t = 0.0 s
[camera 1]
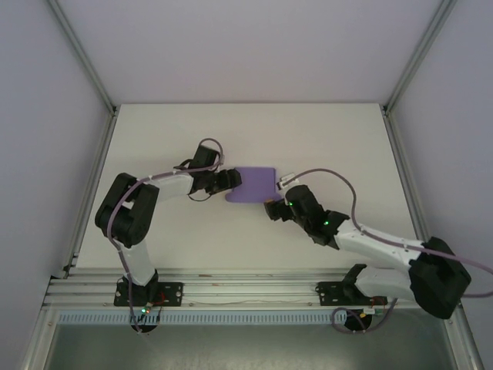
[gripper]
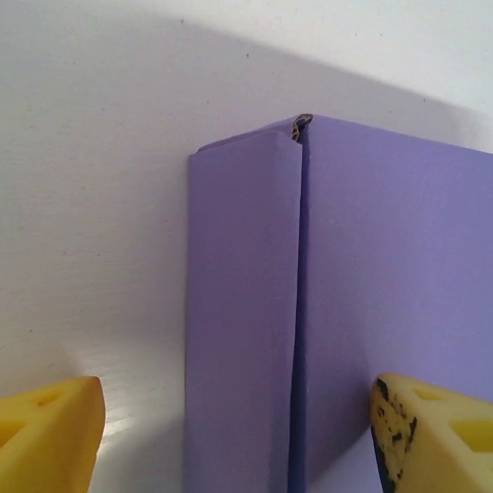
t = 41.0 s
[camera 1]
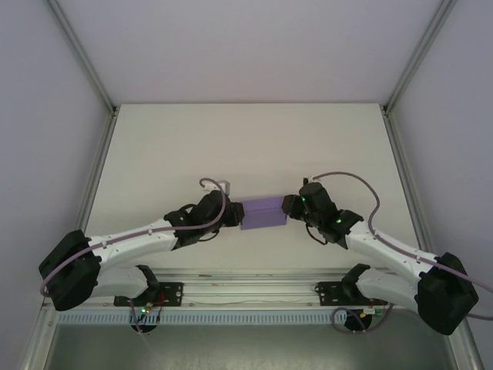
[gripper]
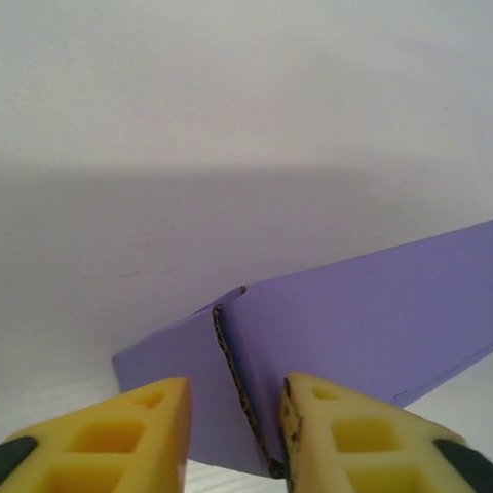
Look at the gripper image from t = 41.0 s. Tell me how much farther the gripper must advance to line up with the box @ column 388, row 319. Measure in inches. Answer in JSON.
{"estimate_in": 1.3}
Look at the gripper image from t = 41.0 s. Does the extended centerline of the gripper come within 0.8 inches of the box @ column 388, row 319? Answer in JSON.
{"estimate": false}
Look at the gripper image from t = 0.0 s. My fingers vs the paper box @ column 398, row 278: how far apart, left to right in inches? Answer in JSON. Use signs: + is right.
{"right_in": 1.5}
